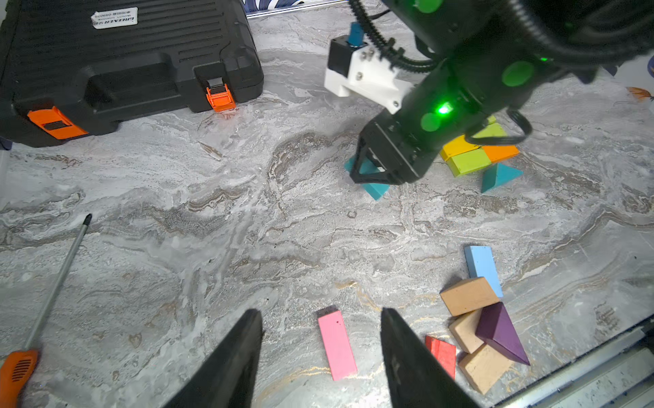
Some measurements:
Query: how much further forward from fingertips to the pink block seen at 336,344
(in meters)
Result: 0.098
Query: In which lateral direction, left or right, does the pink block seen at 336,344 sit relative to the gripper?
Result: right
